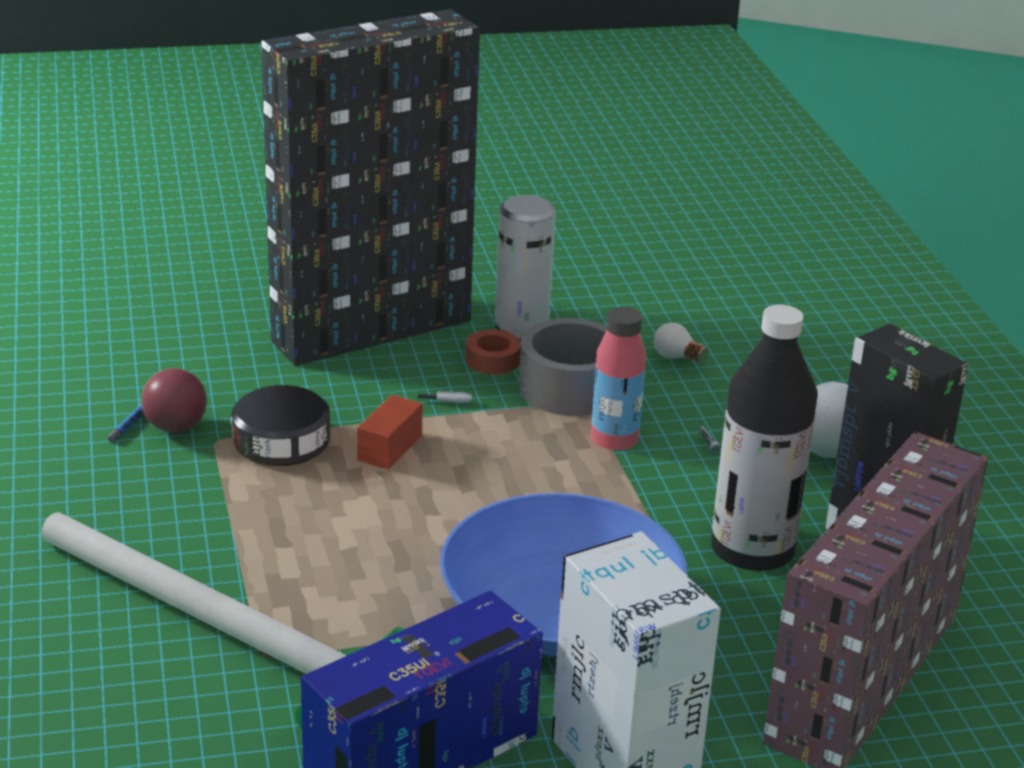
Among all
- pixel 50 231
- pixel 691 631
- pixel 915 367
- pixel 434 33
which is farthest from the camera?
pixel 50 231

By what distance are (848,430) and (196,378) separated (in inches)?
22.15

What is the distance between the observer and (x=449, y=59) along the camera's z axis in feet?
5.452

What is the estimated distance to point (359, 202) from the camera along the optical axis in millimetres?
1684

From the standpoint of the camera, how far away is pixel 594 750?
1253 mm

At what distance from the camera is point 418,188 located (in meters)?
1.711

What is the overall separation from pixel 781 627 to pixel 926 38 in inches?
137.37

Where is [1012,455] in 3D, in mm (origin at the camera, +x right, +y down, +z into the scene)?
(446, 64, 1651)

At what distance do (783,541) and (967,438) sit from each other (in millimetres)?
283

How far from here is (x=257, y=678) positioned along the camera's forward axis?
1.353 metres

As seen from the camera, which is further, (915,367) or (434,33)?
(434,33)

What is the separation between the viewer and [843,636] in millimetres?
1231

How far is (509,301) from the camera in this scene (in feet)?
5.805

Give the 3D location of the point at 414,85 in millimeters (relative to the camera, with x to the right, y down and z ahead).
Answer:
(-87, -267, 1655)

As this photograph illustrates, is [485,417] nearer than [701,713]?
No

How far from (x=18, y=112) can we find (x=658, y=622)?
1334 millimetres

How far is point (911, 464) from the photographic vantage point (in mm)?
1354
